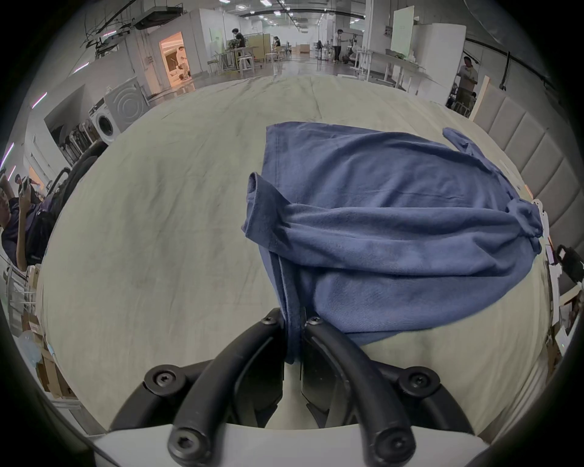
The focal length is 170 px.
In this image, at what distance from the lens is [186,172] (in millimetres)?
206

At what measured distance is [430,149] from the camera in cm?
21.1

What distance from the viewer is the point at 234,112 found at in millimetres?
307

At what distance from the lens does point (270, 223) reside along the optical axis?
12.8 cm

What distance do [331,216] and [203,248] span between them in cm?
11.9

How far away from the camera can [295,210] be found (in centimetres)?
14.9

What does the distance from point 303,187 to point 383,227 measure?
88mm

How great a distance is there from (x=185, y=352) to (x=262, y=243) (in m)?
0.114

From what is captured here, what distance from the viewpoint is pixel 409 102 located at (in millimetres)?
419

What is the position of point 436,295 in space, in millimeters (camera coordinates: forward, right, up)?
(111, 128, -54)

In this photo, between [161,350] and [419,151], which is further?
[419,151]

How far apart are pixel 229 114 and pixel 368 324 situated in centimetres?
43.0

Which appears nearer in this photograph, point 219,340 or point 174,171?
point 219,340

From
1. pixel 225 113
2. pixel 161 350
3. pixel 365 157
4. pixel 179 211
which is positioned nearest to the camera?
pixel 161 350

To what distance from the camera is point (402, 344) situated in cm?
10.3

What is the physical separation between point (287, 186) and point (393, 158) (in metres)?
0.158

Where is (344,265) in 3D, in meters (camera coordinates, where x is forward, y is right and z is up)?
(0.125, 0.039, -0.024)

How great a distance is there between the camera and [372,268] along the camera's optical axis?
0.123 m

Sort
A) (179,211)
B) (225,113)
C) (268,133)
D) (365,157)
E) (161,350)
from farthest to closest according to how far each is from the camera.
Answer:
(225,113), (268,133), (365,157), (179,211), (161,350)

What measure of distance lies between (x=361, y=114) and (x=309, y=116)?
0.123m

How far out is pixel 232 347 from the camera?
2.51 inches

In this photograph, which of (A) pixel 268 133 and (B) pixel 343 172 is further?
(A) pixel 268 133

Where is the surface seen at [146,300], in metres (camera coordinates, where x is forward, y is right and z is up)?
(0.121, -0.142, -0.064)
